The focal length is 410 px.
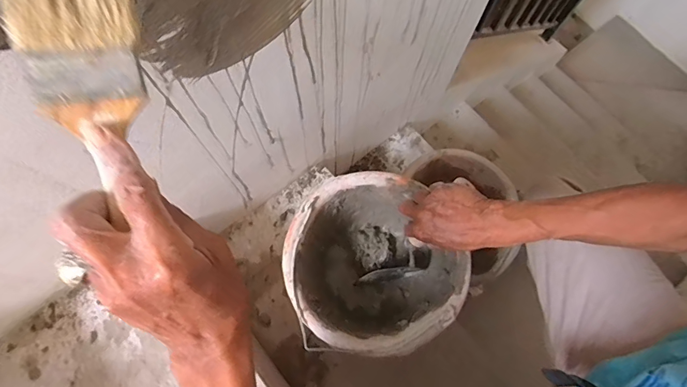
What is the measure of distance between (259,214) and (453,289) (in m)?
0.363

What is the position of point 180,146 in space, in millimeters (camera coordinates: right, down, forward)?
(-180, -52, 454)

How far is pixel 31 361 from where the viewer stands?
501mm

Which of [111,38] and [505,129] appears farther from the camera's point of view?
[505,129]

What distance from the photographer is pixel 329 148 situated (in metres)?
0.763

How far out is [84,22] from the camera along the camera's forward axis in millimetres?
228

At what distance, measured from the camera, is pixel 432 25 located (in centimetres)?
64.4

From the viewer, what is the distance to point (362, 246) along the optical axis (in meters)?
0.687

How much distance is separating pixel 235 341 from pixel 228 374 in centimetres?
2.2

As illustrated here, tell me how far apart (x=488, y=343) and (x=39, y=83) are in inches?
27.63

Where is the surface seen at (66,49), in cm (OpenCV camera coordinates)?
(-15.2, -7.9, 22.6)

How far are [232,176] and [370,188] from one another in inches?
7.94

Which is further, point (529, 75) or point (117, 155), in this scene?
point (529, 75)

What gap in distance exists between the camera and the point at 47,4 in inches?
8.57

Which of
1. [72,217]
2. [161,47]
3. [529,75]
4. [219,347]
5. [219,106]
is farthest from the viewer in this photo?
[529,75]

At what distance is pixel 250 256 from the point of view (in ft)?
2.349

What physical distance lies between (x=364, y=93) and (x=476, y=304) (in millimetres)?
421

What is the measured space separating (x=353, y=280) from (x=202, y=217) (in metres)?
0.266

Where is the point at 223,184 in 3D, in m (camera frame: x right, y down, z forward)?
(-0.173, -0.012, 0.593)

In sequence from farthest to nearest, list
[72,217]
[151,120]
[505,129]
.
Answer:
[505,129], [151,120], [72,217]

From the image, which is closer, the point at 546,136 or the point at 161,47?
the point at 161,47

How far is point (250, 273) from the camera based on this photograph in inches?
27.79

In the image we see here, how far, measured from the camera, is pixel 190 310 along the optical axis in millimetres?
248
